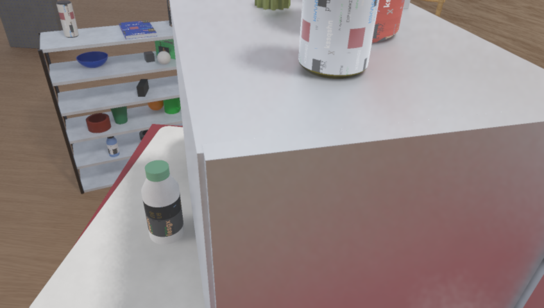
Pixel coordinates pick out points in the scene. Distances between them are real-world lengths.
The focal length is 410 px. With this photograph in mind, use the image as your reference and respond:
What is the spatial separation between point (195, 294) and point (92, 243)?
0.17 metres

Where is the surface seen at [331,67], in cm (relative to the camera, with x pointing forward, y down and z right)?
(28.8, -6.2, 4.3)

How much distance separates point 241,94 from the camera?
10.70 inches

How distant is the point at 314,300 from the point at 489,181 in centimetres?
14.8

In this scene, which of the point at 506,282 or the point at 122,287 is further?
the point at 122,287

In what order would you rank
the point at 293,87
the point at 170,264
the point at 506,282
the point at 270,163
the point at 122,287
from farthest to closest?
the point at 170,264
the point at 122,287
the point at 506,282
the point at 293,87
the point at 270,163

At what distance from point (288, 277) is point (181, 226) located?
12.89 inches

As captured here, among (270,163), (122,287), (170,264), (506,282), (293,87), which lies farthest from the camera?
(170,264)

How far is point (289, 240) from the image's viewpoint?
0.839 feet

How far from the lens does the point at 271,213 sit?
23.9 centimetres

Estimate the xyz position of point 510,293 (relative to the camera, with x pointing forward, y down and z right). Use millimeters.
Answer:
(369, 127, 217)

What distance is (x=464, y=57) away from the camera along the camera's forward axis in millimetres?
343

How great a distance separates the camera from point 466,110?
0.26 meters

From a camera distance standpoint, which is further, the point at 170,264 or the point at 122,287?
the point at 170,264

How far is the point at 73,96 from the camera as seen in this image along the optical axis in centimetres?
178.5

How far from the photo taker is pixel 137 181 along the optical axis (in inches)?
26.80

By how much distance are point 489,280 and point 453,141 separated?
0.17m

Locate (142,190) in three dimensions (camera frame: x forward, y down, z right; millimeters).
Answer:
(530, 48, -169)

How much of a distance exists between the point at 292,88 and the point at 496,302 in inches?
10.96

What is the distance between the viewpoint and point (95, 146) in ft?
6.39

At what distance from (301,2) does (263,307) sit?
34.4cm

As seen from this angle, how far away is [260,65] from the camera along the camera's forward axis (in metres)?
0.32
